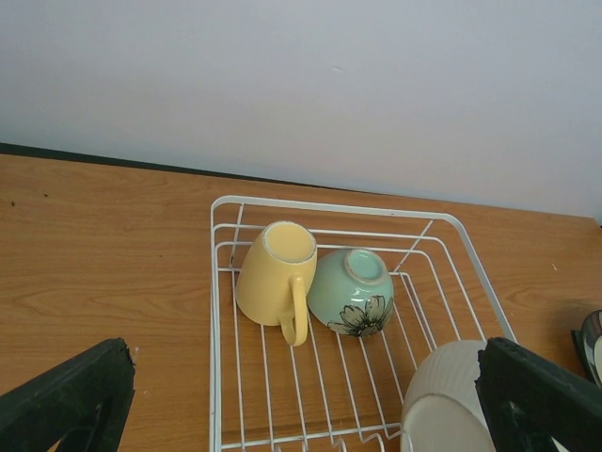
**Question:** Determine whether the yellow cup must be displaced right or left in the image frame to align with the gripper.
**Answer:** right

**Question:** Keeping the gripper still, would the pale mint bowl seen at (x=350, y=297) need to go left to be in line with it? Write 1 for yes and 0 for no.
**Answer:** 1

